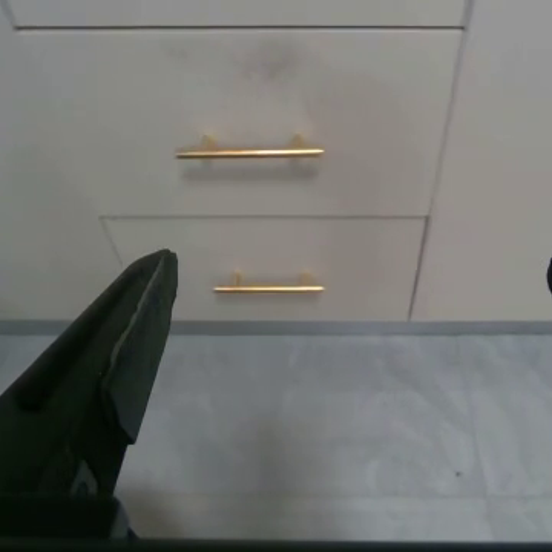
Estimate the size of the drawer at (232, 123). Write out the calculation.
Physical size: about 41.4 cm
Edge pixels: (49, 123), (443, 123)
Apparent size = 443 - 49 = 394 px
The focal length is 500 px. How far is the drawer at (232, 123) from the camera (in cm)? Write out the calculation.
Distance = focal length * physical size / apparent size = 500 * 41.4 / 394 = 52.5 cm
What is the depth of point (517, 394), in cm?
75.6
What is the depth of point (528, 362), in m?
0.789
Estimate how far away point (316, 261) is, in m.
0.703
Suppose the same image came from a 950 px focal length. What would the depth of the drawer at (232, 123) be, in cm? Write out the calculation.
Distance = focal length * physical size / apparent size = 950 * 41.4 / 394 = 99.8 cm
